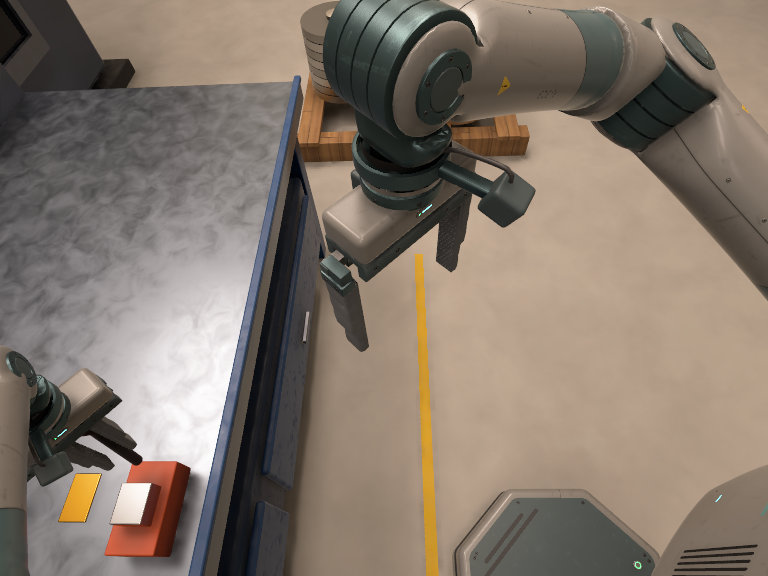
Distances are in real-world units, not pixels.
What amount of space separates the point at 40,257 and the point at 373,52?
4.018 ft

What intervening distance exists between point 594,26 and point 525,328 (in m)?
1.634

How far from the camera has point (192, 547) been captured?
0.730 meters

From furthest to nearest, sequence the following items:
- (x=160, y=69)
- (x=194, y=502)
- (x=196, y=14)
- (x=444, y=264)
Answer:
(x=196, y=14) > (x=160, y=69) > (x=194, y=502) > (x=444, y=264)

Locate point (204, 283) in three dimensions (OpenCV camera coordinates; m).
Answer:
(-0.423, -0.011, 1.026)

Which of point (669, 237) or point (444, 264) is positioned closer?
point (444, 264)

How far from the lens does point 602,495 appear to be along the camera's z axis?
150.2 cm

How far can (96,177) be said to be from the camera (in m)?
1.249

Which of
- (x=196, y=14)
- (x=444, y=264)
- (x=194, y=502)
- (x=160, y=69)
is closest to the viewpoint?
(x=444, y=264)

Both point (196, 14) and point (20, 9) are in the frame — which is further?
point (196, 14)

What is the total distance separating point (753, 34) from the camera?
3002 millimetres

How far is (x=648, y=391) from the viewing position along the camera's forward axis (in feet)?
5.545

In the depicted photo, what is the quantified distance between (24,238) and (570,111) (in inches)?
52.15

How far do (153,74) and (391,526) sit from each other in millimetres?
3281

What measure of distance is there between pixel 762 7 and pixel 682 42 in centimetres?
417.0

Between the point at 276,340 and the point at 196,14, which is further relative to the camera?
the point at 196,14

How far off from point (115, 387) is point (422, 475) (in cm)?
107.0

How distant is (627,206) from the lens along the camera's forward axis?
2.209 metres

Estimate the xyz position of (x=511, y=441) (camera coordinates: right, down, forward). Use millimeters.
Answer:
(472, 569, 1613)

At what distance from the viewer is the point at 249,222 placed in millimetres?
1125

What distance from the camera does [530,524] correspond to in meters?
1.238

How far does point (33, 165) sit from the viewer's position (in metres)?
1.291

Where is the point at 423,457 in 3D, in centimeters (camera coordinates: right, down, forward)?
(14.4, 62.0, 159.2)
